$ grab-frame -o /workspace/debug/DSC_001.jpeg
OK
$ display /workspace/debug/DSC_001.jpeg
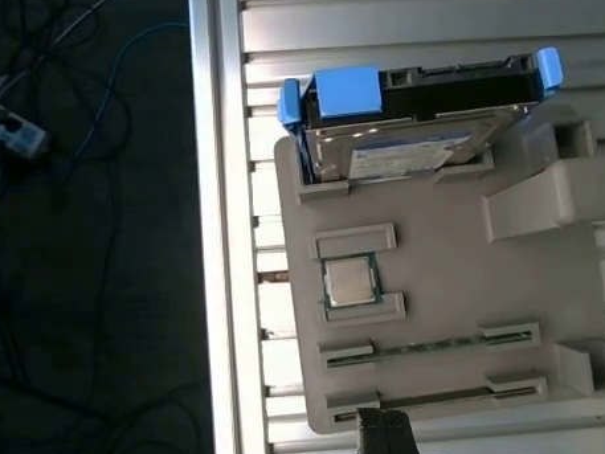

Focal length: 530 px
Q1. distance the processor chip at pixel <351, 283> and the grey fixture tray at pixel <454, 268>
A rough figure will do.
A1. Approximately 0.07 m

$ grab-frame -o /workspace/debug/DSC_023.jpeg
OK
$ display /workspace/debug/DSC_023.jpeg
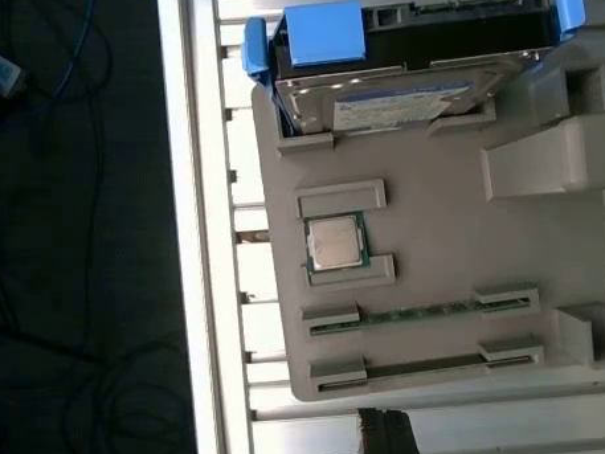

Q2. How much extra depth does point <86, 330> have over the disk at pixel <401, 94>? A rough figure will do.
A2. Approximately 0.96 m

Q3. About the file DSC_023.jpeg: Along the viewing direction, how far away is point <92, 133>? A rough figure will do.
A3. Approximately 1.16 m

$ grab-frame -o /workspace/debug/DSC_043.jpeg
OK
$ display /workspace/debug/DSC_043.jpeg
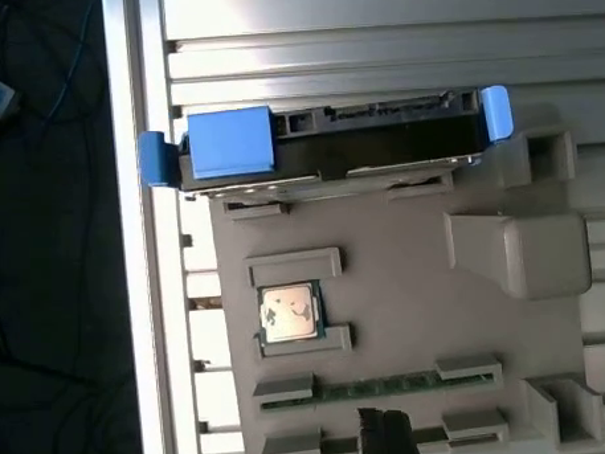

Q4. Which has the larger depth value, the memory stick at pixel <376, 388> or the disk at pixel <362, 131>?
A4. The memory stick

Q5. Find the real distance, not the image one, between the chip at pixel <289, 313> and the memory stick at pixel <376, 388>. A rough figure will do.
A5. Approximately 0.07 m

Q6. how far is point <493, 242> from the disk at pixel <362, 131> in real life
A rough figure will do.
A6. Approximately 0.07 m

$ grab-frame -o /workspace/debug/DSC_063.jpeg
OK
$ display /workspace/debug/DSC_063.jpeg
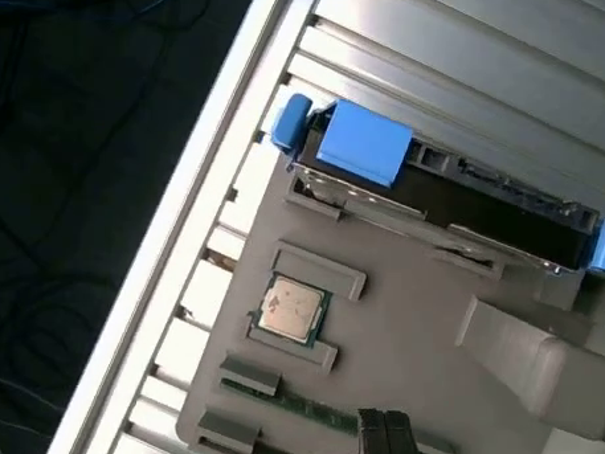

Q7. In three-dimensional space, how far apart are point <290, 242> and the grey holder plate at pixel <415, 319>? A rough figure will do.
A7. Approximately 0.09 m

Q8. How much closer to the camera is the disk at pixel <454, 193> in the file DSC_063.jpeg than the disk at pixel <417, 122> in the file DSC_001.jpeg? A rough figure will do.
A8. 0.05 m

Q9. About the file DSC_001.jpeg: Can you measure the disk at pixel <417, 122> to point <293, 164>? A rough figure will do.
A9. Approximately 0.14 m

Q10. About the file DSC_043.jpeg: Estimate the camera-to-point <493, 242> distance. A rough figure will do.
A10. Approximately 0.19 m

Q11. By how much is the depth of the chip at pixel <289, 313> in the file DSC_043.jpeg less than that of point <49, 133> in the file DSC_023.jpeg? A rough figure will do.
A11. 0.85 m

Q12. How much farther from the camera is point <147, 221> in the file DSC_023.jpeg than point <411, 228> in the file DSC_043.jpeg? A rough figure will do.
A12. 0.85 m

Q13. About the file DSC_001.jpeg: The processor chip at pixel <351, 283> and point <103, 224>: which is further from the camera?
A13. Point <103, 224>

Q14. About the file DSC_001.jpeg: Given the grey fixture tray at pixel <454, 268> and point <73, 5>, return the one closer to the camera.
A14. The grey fixture tray at pixel <454, 268>

